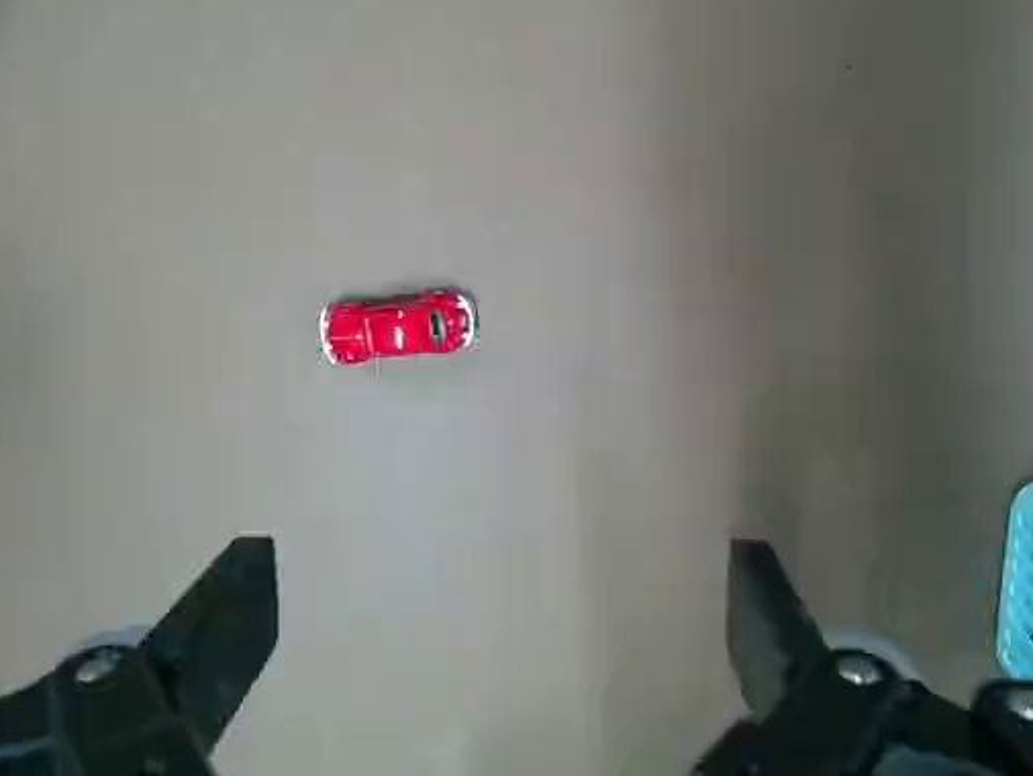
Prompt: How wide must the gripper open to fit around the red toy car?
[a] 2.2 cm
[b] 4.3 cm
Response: [b] 4.3 cm

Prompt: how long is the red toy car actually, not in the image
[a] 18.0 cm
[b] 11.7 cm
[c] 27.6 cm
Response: [b] 11.7 cm

